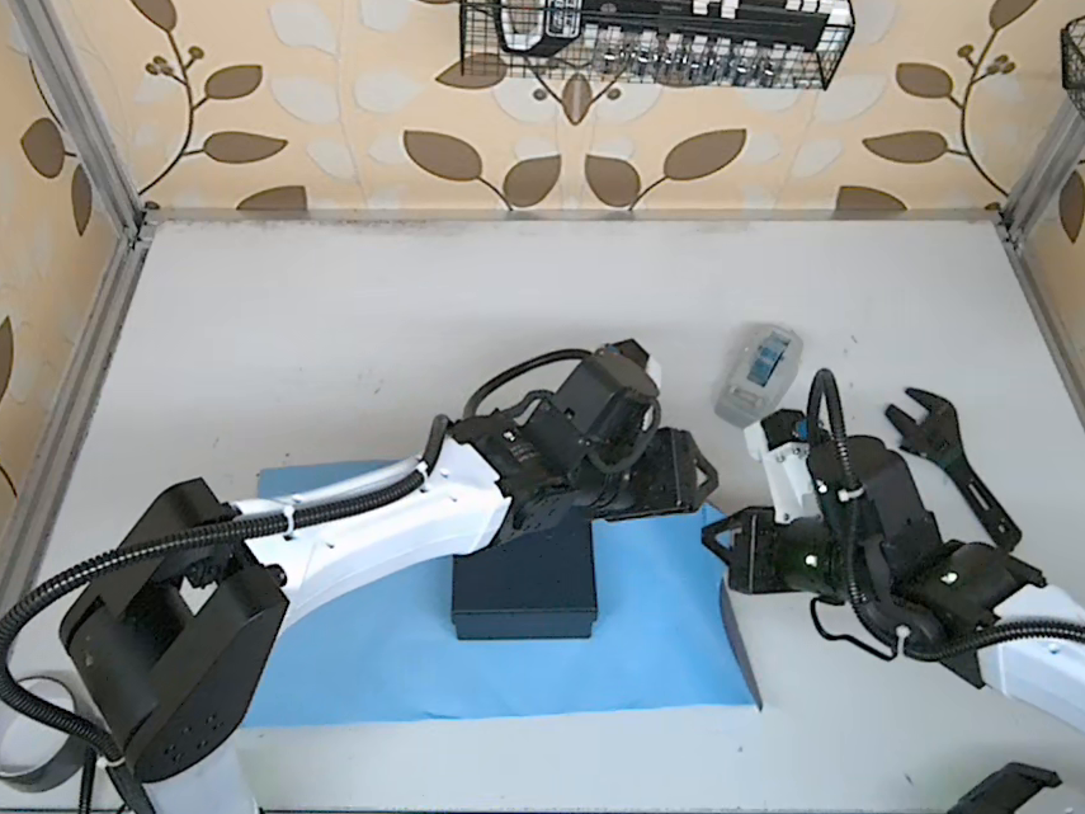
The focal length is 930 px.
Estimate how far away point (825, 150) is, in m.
1.18
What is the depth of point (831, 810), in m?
0.79
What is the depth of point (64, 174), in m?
1.13
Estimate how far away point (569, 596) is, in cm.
83.4
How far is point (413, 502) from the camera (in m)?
0.55
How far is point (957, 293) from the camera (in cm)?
115.1
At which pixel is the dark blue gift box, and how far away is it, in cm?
(543, 586), 84.2 cm
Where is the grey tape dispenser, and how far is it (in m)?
(762, 360), 1.021 m
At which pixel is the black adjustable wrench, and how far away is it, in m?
(937, 434), 1.004 m
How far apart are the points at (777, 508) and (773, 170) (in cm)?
58.1
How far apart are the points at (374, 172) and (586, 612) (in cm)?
63.3
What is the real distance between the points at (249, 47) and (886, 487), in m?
0.82
